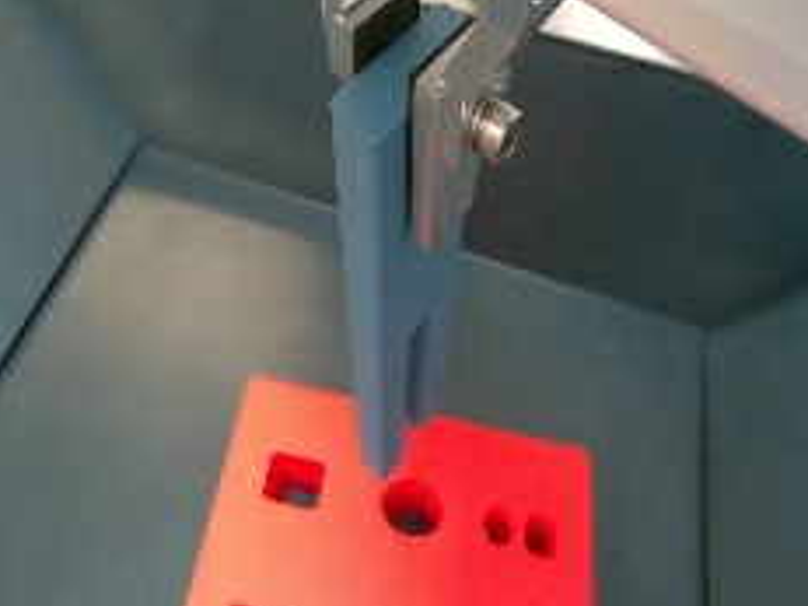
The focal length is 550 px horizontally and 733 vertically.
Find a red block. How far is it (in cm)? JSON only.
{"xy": [320, 593], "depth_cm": 31.4}
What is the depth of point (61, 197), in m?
0.477
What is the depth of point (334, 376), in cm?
43.1
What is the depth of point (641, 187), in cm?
40.0
